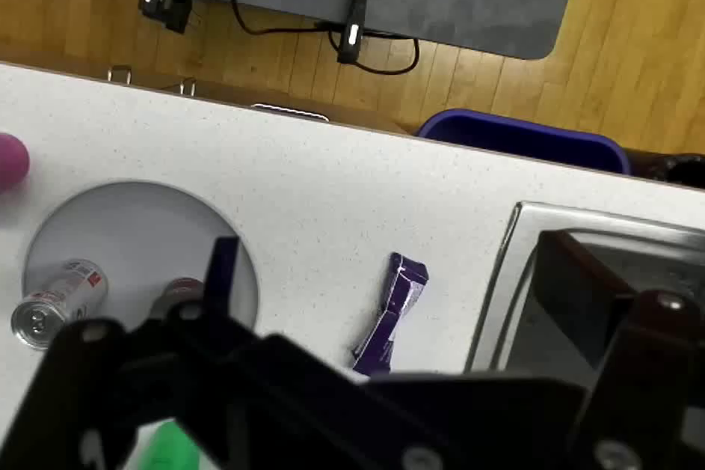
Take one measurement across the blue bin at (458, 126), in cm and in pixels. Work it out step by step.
Real size ≈ 34.9 cm
Edge pixels: (428, 120), (626, 157)
Size in pixels = √((626 - 428)² + (157 - 120)²) = 201 px
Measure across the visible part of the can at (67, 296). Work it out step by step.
Real size ≈ 10.7 cm
Edge pixels: (16, 337), (101, 270)
Size in pixels = √((101 - 16)² + (337 - 270)²) = 108 px
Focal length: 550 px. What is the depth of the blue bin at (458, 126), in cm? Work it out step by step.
Depth = focal length · real size / size in pixels = 550 · 34.9 / 201 = 95.5 cm
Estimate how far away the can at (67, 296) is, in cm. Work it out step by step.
Depth = focal length · real size / size in pixels = 550 · 10.7 / 108 = 54.5 cm
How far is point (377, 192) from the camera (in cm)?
59.3
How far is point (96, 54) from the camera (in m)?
1.41
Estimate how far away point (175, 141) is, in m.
0.58
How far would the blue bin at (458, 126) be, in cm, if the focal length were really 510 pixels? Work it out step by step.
Depth = focal length · real size / size in pixels = 510 · 34.9 / 201 = 88.6 cm
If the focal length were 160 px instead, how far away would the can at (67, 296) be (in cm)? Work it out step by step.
Depth = focal length · real size / size in pixels = 160 · 10.7 / 108 = 15.9 cm
